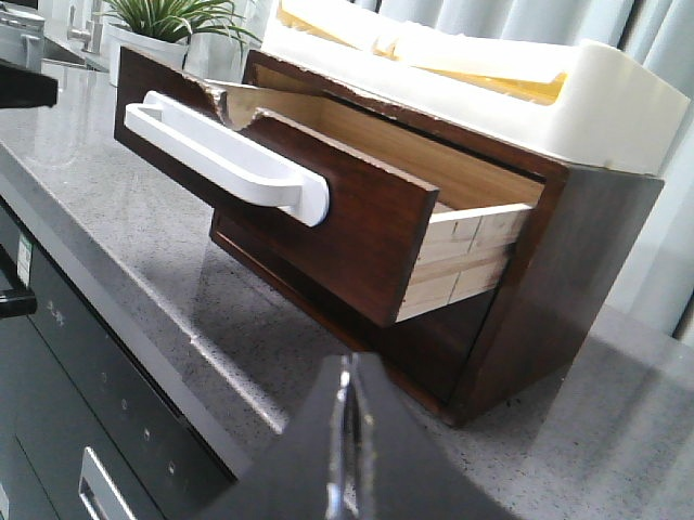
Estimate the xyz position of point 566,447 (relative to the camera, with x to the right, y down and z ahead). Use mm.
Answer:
(170, 157, 422)

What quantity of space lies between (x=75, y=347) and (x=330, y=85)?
40.3 cm

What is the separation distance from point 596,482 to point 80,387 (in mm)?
517

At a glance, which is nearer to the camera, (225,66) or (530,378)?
(530,378)

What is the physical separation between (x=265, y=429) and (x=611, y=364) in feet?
1.39

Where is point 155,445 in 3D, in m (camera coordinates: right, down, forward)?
(-0.171, 0.172, 0.468)

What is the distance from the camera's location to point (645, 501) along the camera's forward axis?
1.272 feet

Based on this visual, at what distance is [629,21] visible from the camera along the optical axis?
31.18 inches

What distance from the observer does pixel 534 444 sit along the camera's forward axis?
414mm

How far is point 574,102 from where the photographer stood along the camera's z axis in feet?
1.11

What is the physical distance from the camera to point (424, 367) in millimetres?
415

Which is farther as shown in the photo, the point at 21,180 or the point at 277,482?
the point at 21,180

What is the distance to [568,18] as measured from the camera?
87.1cm

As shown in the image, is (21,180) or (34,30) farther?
(34,30)

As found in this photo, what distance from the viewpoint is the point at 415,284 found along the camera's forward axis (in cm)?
28.3

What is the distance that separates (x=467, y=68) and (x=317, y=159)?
0.16 metres

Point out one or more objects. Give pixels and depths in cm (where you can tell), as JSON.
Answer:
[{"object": "open drawer", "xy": [325, 183], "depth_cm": 29.1}, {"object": "potted plant", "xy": [163, 16]}, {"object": "white tray", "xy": [608, 96], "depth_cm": 35.1}]

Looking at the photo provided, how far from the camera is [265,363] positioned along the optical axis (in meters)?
0.42
